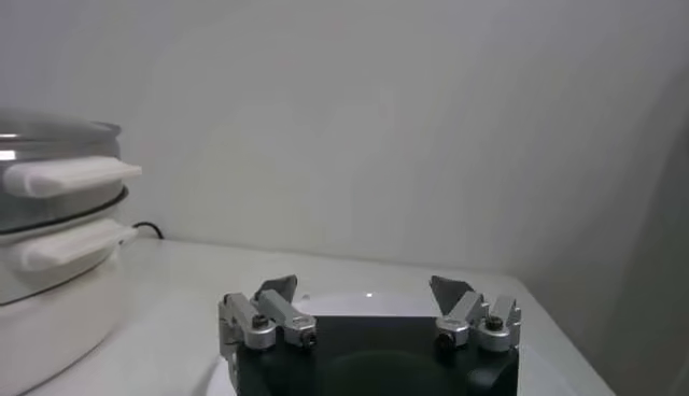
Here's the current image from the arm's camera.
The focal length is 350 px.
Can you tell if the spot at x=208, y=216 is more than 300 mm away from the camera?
Yep.
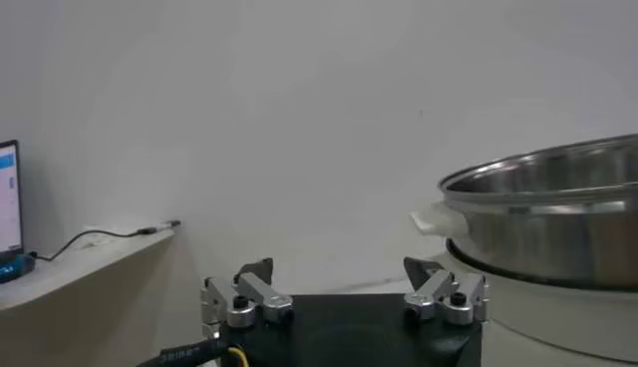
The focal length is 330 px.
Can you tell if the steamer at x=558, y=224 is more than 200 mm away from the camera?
Yep.
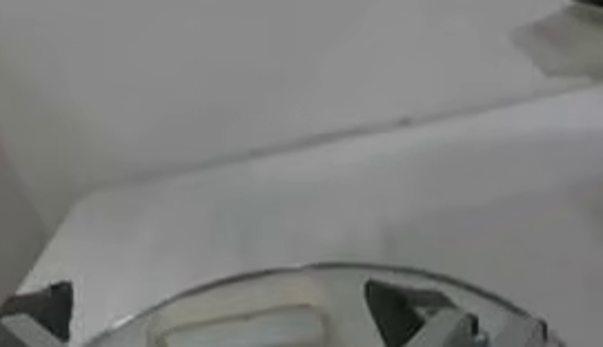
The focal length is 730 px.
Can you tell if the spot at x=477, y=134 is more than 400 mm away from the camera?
Yep.
